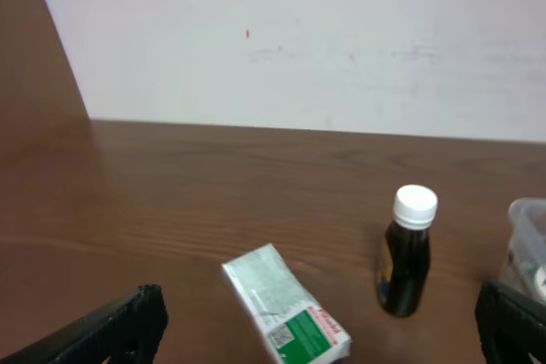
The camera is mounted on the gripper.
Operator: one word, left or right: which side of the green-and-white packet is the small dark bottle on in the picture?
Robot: Right
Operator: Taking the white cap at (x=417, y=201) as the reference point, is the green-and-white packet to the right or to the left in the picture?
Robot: Left
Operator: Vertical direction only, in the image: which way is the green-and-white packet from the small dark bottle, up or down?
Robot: Down
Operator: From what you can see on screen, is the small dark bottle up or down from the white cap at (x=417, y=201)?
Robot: Down
